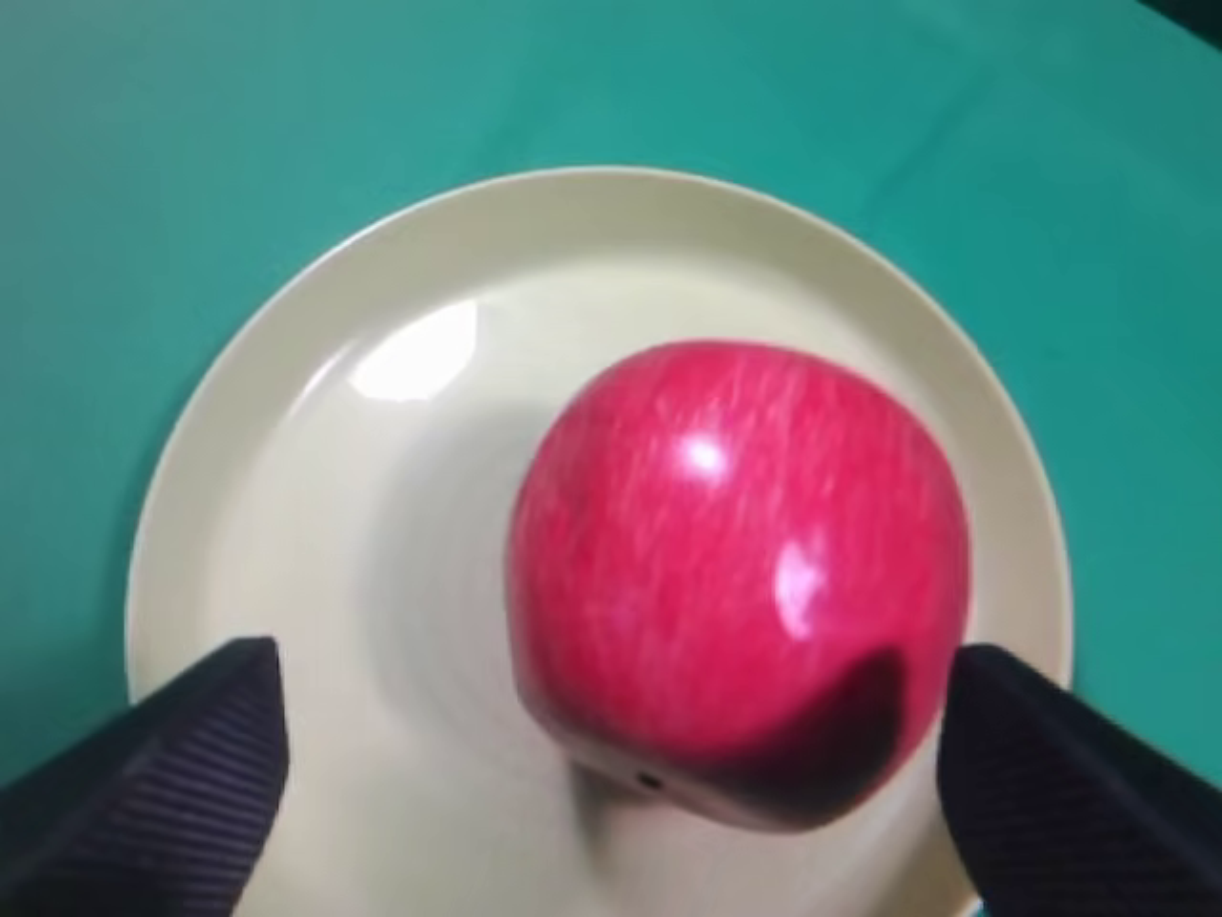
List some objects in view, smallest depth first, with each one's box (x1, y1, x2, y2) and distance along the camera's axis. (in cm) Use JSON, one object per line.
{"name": "red apple", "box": [506, 342, 970, 829], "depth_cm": 11.0}
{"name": "white plate", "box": [128, 168, 1071, 917], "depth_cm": 20.9}

